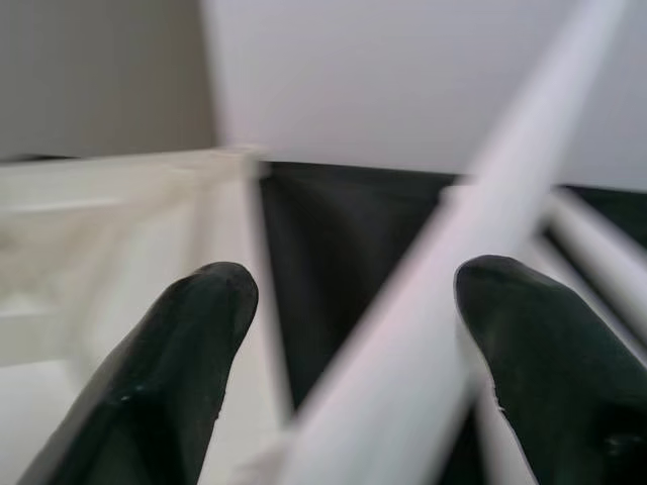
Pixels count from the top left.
At what distance from the camera does the spot at pixel (207,223) appear (inches)? A rough figure will do. 15 inches.
At what distance from the camera does the spot at pixel (206,306) appear (inches)? A rough figure will do. 3 inches.
At what distance from the camera does the spot at pixel (628,287) appear (inches)? A rough figure will do. 10 inches.
At what distance from the camera does the spot at pixel (589,238) appear (inches)? A rough figure will do. 13 inches.
From the spot at pixel (588,332), how far is the spot at pixel (207,223) (inches)? A rough figure will do. 13 inches.
I'm wondering how far the spot at pixel (628,287) is from the spot at pixel (206,306). Use inches. A rough figure will do. 11 inches.
